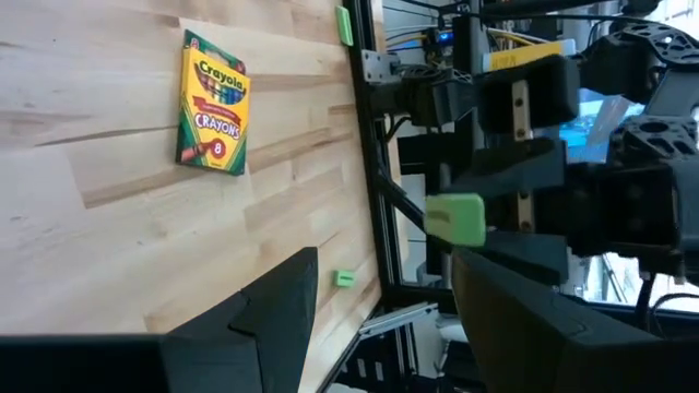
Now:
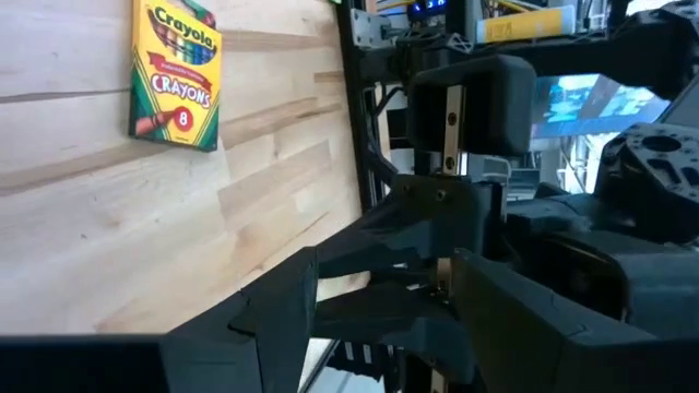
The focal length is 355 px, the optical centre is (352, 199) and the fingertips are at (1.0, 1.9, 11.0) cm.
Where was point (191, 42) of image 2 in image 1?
[226, 86]
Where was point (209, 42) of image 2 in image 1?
[240, 85]
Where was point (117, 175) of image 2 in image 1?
[166, 194]
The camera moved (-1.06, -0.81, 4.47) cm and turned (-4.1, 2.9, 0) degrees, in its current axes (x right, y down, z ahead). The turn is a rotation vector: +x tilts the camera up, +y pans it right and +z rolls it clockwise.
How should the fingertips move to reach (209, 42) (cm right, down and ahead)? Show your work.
Same point in image 1: (240, 85)
Lens distortion: small, but the shift is too small to rely on once the turn is undone
Depth by eye ≈ 27.7 cm
Right of the camera ≈ -11.3 cm
Down from the camera ≈ -12.4 cm
From the fingertips = (right, down, depth) - fingertips = (-11.3, -12.4, 27.7) - (1.0, 1.9, 11.0) = (-12.3, -14.3, 16.7) cm
Between the fingers? no
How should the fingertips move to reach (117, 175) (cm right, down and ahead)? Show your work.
Same point in image 1: (166, 194)
Lens distortion: small
Without the rotation = (166, 194) rotated by (4.1, -2.9, 0) degrees = (142, 168)
Parallax in x = 142 - 117 = 25 px
Pixels from centre = 142 - 352 = -210 px
Depth = (focal length * move right - pixels from centre * move ahead) / parallax = (355 * (-1.06) - (-210) * 4.47) / 25 = (-376.3 - (-938.7)) / 25 = 562.4 / 25 = 22.5 cm
Right of the camera ≈ -15.1 cm
Down from the camera ≈ -1.6 cm
From the fingertips = (right, down, depth) - fingertips = (-15.1, -1.6, 22.5) - (1.0, 1.9, 11.0) = (-16.1, -3.5, 11.5) cm
Between the fingers? no
